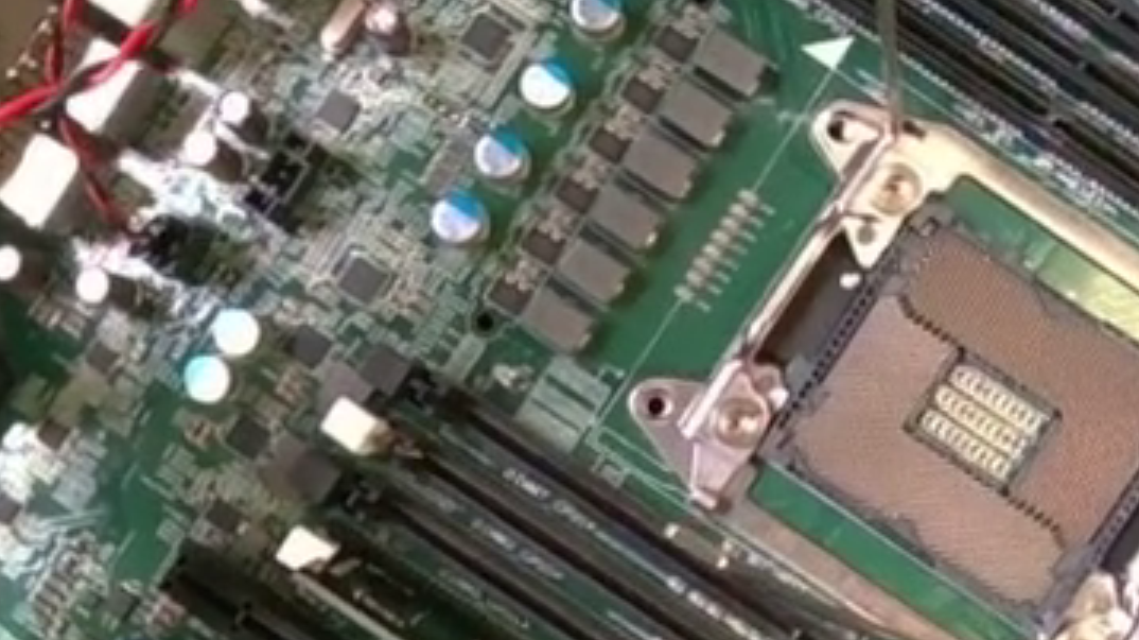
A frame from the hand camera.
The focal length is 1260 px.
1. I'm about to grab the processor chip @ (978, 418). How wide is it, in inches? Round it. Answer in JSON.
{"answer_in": 2}
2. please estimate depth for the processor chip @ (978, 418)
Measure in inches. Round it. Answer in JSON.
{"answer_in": 8}
